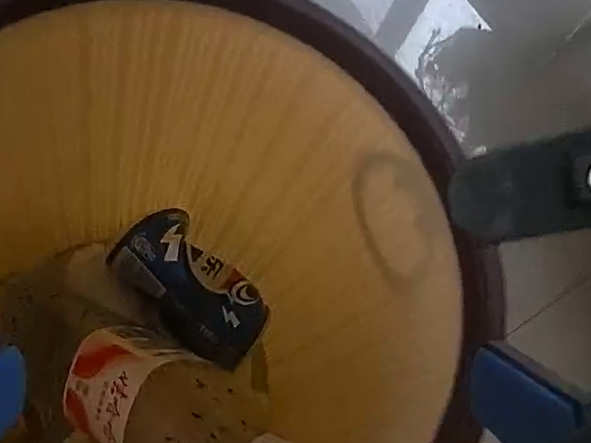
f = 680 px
### Please work out how wide the crushed blue soda can at (211, 307) is. I need it in centimeters. Roughly is fine.
5

### Along whichever side is longest, how long is the crushed blue soda can at (211, 307)? I need it in centimeters. Roughly is fine.
10

### Identify whichever of the bottle at (186, 422) and the crushed blue soda can at (211, 307) lies farther from the camera.
crushed blue soda can

